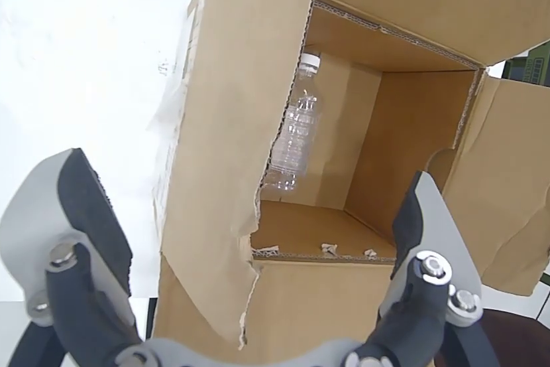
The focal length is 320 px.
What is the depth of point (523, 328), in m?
0.723
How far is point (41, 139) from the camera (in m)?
0.352
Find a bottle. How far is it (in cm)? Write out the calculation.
Position in the image: (288, 162)
Edge pixels: (281, 190), (315, 55)
Apparent size = √((315 − 281)² + (190 − 55)²) = 139 px
Physical size ≈ 18.8 cm
Distance from the camera = focal length × physical size / apparent size = 320 × 18.8 / 139 = 43.3 cm
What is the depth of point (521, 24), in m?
0.266
